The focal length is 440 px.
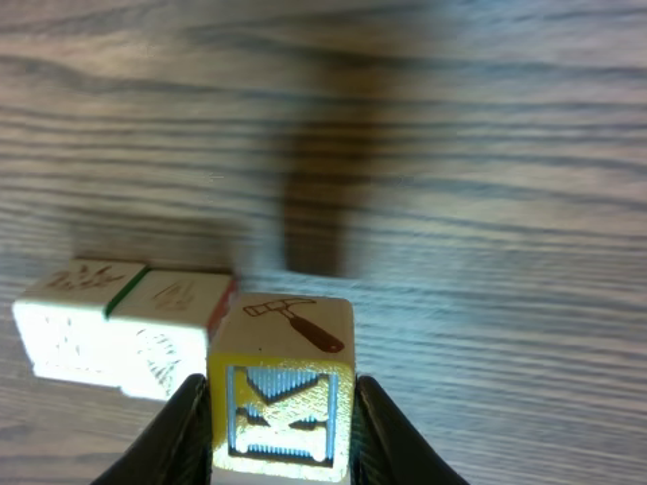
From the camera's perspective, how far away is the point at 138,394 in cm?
12.7

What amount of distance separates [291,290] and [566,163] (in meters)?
0.085

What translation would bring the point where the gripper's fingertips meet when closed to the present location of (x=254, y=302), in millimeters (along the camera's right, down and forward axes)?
(-8, -19, 14)

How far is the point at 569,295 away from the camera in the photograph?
0.438ft

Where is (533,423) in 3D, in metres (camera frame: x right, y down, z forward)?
(0.071, 0.061, 0.155)

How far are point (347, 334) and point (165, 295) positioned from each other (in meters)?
0.063

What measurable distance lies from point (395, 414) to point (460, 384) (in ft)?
0.278

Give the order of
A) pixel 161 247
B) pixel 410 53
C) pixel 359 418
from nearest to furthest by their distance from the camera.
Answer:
pixel 359 418 → pixel 410 53 → pixel 161 247

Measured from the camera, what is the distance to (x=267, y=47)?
11.2 centimetres

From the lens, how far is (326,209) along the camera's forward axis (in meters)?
0.130

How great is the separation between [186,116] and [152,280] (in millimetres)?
54

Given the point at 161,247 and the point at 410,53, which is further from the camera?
the point at 161,247

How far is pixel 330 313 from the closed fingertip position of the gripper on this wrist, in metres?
0.023

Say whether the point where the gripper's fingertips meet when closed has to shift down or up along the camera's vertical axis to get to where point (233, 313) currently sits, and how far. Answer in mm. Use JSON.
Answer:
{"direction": "up", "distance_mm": 18}

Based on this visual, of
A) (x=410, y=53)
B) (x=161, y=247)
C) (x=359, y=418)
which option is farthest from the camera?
(x=161, y=247)

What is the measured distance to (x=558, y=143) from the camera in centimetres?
11.6

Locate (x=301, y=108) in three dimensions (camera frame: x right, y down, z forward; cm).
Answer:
(-0.6, -3.6, 11.8)

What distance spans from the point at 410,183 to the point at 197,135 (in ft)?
0.204

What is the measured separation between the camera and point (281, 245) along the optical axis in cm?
13.6

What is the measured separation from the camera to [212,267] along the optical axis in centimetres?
14.2

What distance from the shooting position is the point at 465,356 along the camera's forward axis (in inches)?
5.76

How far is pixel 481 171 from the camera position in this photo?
0.395ft

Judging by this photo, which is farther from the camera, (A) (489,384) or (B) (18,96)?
(A) (489,384)

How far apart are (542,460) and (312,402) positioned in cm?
11.8

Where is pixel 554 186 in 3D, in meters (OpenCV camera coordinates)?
(0.060, -0.015, 0.121)

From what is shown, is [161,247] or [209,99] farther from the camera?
[161,247]

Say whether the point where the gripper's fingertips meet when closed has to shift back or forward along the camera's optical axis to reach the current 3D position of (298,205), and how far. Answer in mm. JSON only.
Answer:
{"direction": "forward", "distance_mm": 35}
